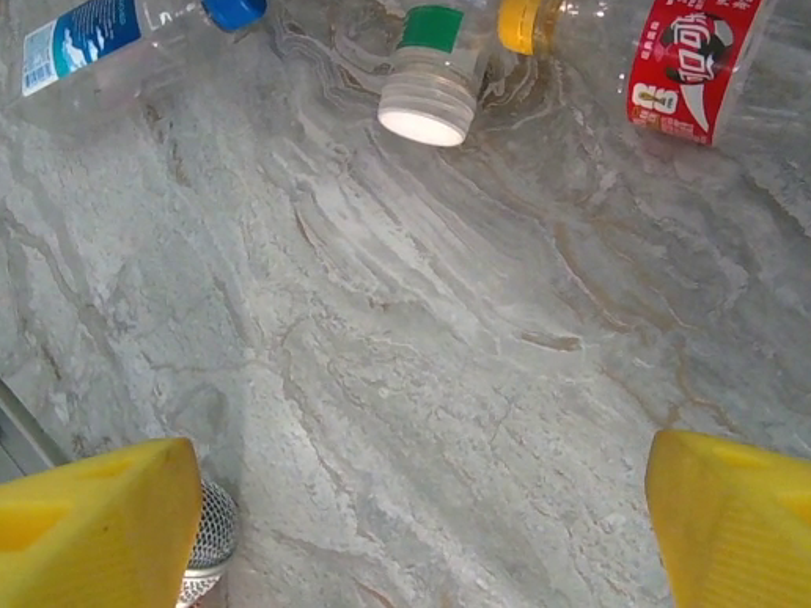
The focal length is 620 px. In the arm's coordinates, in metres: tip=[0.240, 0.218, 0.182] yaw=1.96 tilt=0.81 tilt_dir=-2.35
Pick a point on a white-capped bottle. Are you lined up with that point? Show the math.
White-capped bottle: pixel (439, 29)
Spot straight below the gripper: (587, 430)
Offset right in the picture ~ -0.035 m
Offset up in the picture ~ 0.158 m
Picture right, in the arm's axes = (cos(yaw), sin(yaw)) = (cos(1.96), sin(1.96)) = (-0.379, 0.925)
Picture up, in the arm's axes = (-sin(yaw), cos(yaw)) = (-0.925, -0.379)
Move = offset right * picture right + offset up * picture up = -0.035 * (-0.379, 0.925) + 0.158 * (-0.925, -0.379) = (-0.133, -0.092) m
New position = tip + move = (0.240, 0.218) + (-0.133, -0.092) = (0.107, 0.126) m
Length of the move = sqrt((-0.133)**2 + (-0.092)**2) = 0.162 m
Lined up (within 0.02 m)? 0.162 >= 0.02, so no
